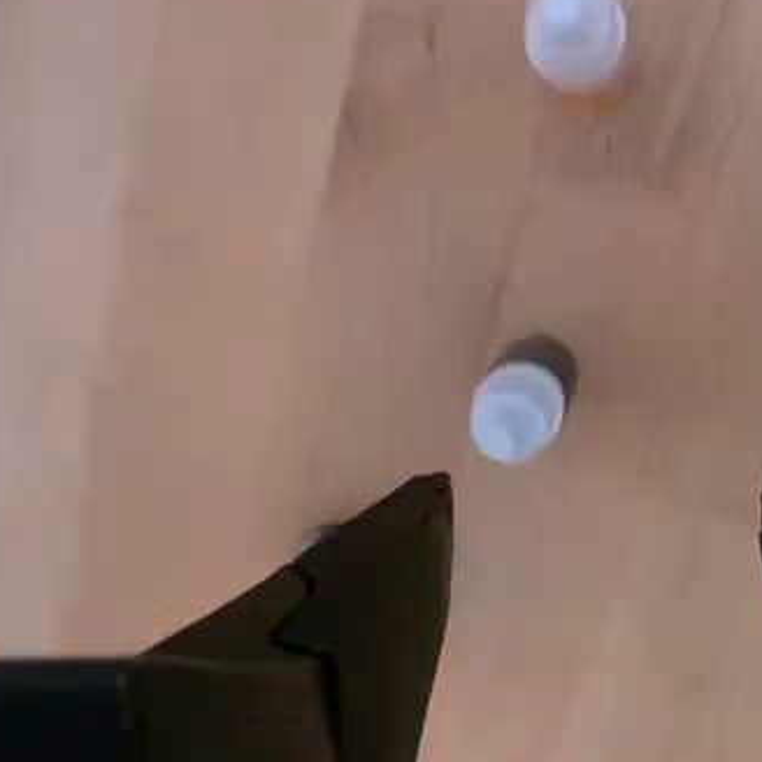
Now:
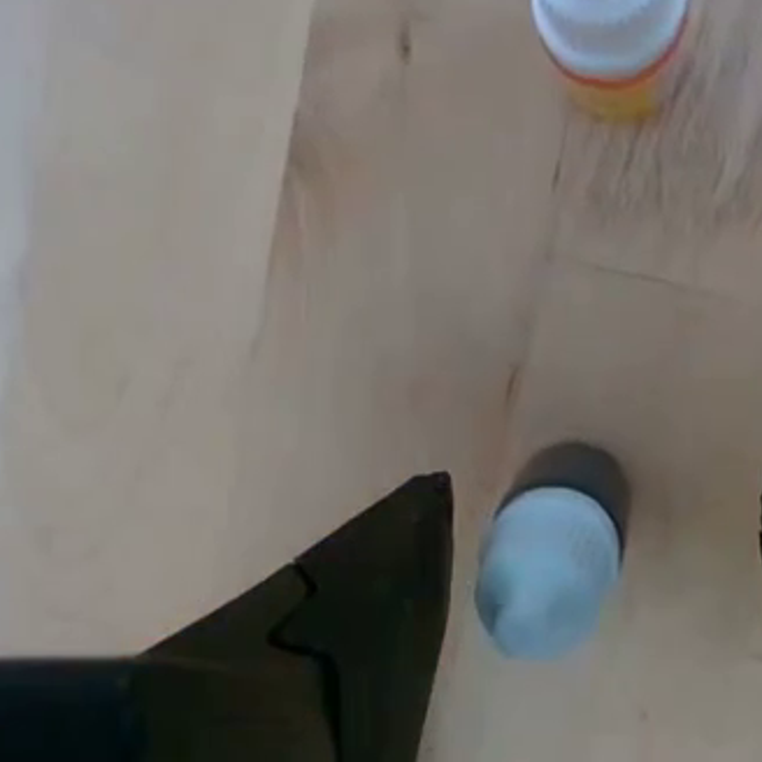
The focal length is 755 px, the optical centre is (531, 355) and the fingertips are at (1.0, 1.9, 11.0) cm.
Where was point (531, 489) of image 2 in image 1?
[508, 365]
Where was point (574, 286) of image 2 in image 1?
[547, 225]
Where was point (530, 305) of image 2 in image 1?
[515, 237]
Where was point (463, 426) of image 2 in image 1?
[462, 321]
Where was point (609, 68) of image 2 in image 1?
[576, 87]
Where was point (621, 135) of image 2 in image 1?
[584, 118]
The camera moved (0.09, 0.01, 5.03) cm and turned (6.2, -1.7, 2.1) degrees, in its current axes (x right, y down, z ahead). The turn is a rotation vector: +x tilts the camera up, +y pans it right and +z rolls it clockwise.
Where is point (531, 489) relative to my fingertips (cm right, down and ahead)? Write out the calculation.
Match in image 1: (508, 365)
Lens distortion: small
Corrected for the turn = (508, 365) rotated by (-6.2, 1.7, -2.1) degrees = (532, 448)
Disparity in y = 448 - 489 = -41 px
Pixels from centre = 448 - 355 = 93 px
Depth = (focal length * move down - pixels from centre * move ahead) / disparity = (755 * 0.01 - 93 * 5.03) / (-41) = (7.55 - 467.79) / (-41) = -460.24 / (-41) = 11.2 cm
Right of the camera = (x - centre x) * depth / focal length = (531 - 531) * 11.2 / 755 = 0.0 cm
Down from the camera = (y - centre y) * depth / focal length = (489 - 355) * 11.2 / 755 = 2.0 cm
From the fingertips = (right, down, depth) - fingertips = (0.0, 2.0, 11.2) - (1.0, 1.9, 11.0) = (-1.0, 0.1, 0.2) cm
Would the fingertips close on that exact spot? yes
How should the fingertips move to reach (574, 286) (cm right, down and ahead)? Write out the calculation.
Match in image 1: (547, 225)
Lens distortion: small
Corrected for the turn = (547, 225) rotated by (-6.2, 1.7, -2.1) degrees = (566, 307)
Disparity in y = 307 - 286 = 21 px
Pixels from centre = 307 - 355 = -48 px
Depth = (focal length * move down - pixels from centre * move ahead) / disparity = (755 * 0.01 - (-48) * 5.03) / 21 = (7.55 - (-241.44)) / 21 = 248.99 / 21 = 11.9 cm
Right of the camera = (x - centre x) * depth / focal length = (574 - 531) * 11.9 / 755 = 0.7 cm
Down from the camera = (y - centre y) * depth / focal length = (286 - 355) * 11.9 / 755 = -1.1 cm
From the fingertips = (right, down, depth) - fingertips = (0.7, -1.1, 11.9) - (1.0, 1.9, 11.0) = (-0.3, -3.0, 0.9) cm
Would the fingertips close on that exact spot? no
